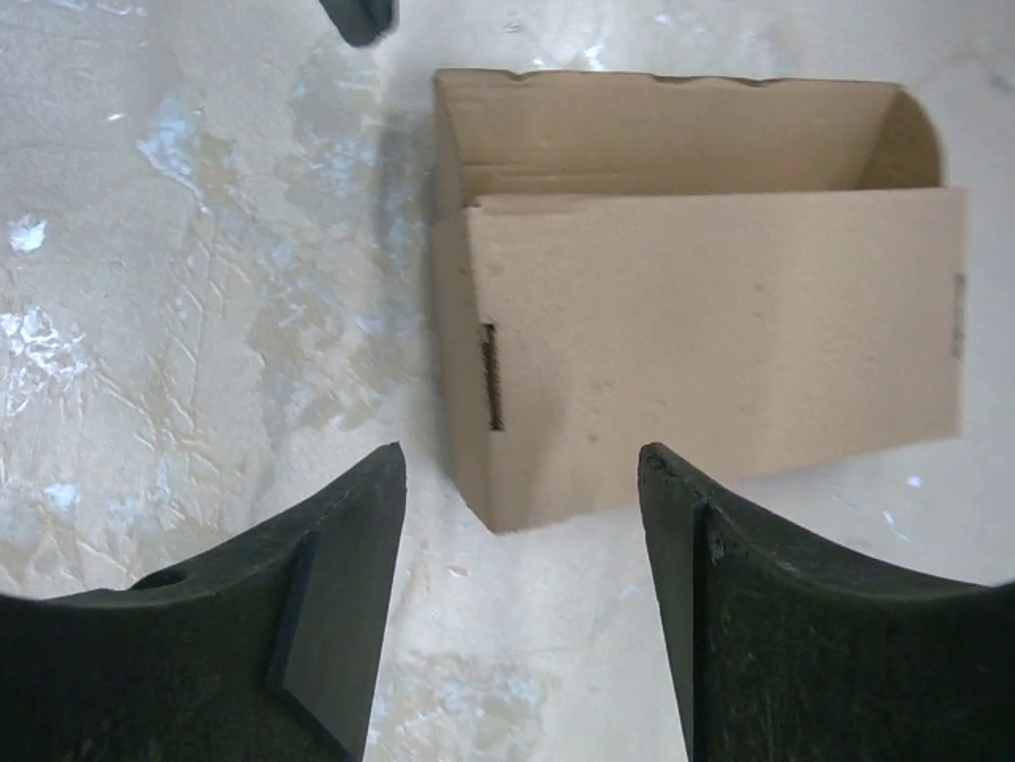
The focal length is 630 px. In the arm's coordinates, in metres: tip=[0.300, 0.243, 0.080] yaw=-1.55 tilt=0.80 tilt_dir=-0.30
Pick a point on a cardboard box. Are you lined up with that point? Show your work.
Cardboard box: at (714, 269)
Going straight down, the gripper lands at: (490, 437)
Offset right in the picture ≈ 0.070 m
Offset up in the picture ≈ 0.046 m
Picture right, in the arm's axes = (cos(yaw), sin(yaw)) = (cos(-1.55), sin(-1.55)) = (0.021, -1.000)
Picture up, in the arm's axes = (-sin(yaw), cos(yaw)) = (1.000, 0.021)
Move = offset right * picture right + offset up * picture up = 0.070 * (0.021, -1.000) + 0.046 * (1.000, 0.021) = (0.047, -0.069) m
Target = tip + move = (0.300, 0.243) + (0.047, -0.069) = (0.347, 0.174) m
Length of the move = sqrt(0.047^2 + (-0.069)^2) = 0.083 m
Lined up (within 0.02 m)? 0.083 >= 0.02, so no
